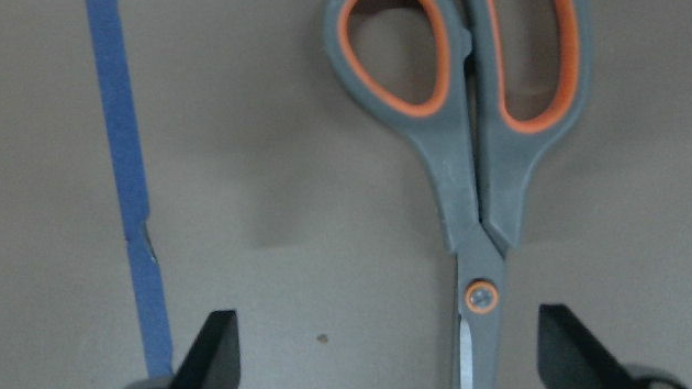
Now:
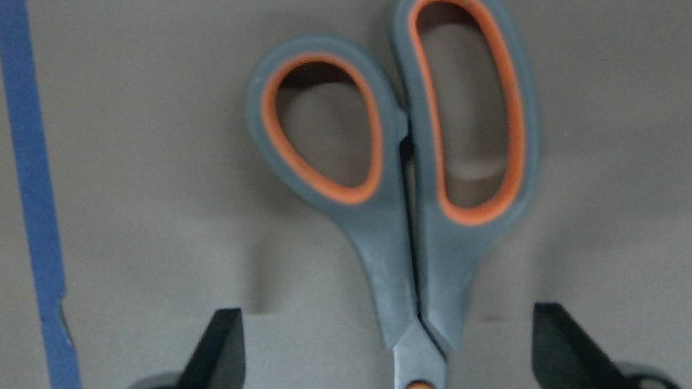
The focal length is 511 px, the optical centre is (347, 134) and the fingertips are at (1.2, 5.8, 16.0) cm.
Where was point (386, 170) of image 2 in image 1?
[452, 84]
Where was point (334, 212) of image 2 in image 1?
[403, 125]
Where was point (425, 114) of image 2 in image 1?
[488, 30]
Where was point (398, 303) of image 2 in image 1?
[462, 207]
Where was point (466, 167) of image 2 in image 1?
[522, 83]
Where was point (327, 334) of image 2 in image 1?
[394, 243]
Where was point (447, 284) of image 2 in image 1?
[507, 187]
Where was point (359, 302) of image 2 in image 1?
[423, 211]
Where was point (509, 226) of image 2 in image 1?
[564, 132]
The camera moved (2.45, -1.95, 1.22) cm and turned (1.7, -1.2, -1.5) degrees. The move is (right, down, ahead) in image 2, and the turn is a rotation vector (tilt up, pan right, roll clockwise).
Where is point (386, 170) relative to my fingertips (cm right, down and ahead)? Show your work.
Same point in image 1: (452, 84)
Lens distortion: small
Corrected for the turn = (452, 84) rotated by (-1.7, 1.2, 1.5) degrees = (464, 102)
Parallax in x = 464 − 386 = 78 px
Pixels from centre = 464 − 347 = 117 px
Depth = (focal length × move right − pixels from centre × move ahead) / parallax = (511 × 2.45 − 117 × 1.22) / 78 = (1251.95 − 142.74) / 78 = 1109.21 / 78 = 14.2 cm
Right of the camera = (x − centre x) × depth / focal length = (386 − 347) × 14.2 / 511 = 1.1 cm
Down from the camera = (y − centre y) × depth / focal length = (170 − 134) × 14.2 / 511 = 1.0 cm
From the fingertips = (right, down, depth) − fingertips = (1.1, 1.0, 14.2) − (1.2, 5.8, 16.0) = (-0.1, -4.8, -1.8) cm
Would the fingertips close on that exact spot? no
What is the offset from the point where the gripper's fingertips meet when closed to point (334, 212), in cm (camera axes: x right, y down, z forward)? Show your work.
Same point in image 1: (403, 125)
Lens distortion: small
Corrected for the turn = (403, 125) rotated by (-1.7, 1.2, 1.5) degrees = (414, 142)
Parallax in x = 414 − 334 = 80 px
Pixels from centre = 414 − 347 = 67 px
Depth = (focal length × move right − pixels from centre × move ahead) / parallax = (511 × 2.45 − 67 × 1.22) / 80 = (1251.95 − 81.74) / 80 = 1170.21 / 80 = 14.6 cm
Right of the camera = (x − centre x) × depth / focal length = (334 − 347) × 14.6 / 511 = -0.4 cm
Down from the camera = (y − centre y) × depth / focal length = (212 − 134) × 14.6 / 511 = 2.2 cm
From the fingertips = (right, down, depth) − fingertips = (-0.4, 2.2, 14.6) − (1.2, 5.8, 16.0) = (-1.6, -3.6, -1.4) cm
Would the fingertips close on that exact spot? no
